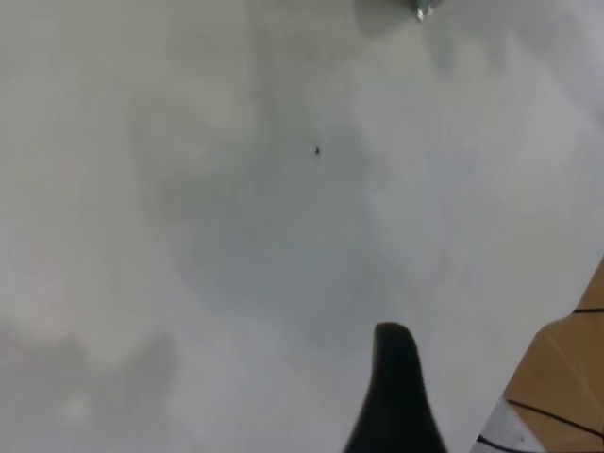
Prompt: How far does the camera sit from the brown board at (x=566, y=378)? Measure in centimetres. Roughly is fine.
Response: 135 cm or so.

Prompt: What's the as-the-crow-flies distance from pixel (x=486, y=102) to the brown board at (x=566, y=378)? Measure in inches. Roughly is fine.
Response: Somewhere around 42 in.

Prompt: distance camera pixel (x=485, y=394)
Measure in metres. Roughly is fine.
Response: 0.45 m.

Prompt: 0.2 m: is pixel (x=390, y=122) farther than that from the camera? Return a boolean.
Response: True

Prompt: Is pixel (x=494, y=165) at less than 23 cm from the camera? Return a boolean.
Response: False

